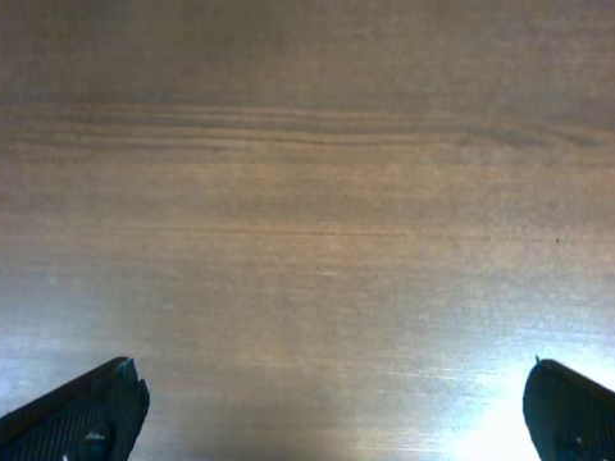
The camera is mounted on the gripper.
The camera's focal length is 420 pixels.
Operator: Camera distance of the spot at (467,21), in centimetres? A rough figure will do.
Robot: Its depth is about 32 cm.
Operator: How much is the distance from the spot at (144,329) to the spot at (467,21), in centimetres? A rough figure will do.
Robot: 36 cm
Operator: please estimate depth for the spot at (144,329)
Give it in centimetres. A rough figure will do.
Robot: Looks like 35 cm.
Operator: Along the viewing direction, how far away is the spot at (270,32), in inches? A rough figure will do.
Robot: 14 in or so.
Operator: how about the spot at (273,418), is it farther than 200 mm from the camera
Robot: Yes.
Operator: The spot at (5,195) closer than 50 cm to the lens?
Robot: Yes.
